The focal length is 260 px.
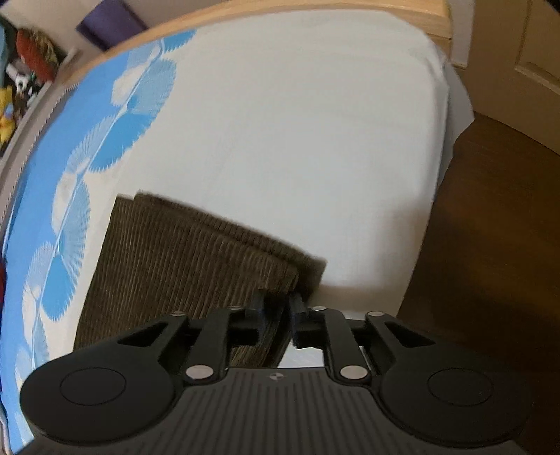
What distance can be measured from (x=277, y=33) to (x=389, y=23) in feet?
0.510

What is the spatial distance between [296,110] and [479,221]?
2.365 feet

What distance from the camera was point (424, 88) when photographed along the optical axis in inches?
7.66

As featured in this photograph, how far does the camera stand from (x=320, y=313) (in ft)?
0.315

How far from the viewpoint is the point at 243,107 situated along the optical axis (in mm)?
262

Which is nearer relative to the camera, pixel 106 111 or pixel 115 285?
pixel 115 285

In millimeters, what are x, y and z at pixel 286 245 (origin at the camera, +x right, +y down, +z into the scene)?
(4, 8, 190)

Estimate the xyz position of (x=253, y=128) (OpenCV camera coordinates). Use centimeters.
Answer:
(-2.7, -10.7, 24.8)

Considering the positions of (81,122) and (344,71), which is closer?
(344,71)

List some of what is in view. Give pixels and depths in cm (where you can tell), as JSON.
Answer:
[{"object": "pants", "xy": [183, 256], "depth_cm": 21.0}, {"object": "door", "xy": [526, 53]}]

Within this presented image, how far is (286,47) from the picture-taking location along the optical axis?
0.270m

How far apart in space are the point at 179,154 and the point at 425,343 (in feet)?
0.974

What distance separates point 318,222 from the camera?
19.7cm

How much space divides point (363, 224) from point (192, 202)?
0.163 m

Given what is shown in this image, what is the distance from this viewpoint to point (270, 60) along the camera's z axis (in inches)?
10.72

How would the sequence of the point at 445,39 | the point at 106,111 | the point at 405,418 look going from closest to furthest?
the point at 405,418, the point at 445,39, the point at 106,111

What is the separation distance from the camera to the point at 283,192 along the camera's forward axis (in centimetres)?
21.5

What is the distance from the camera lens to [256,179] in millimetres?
228
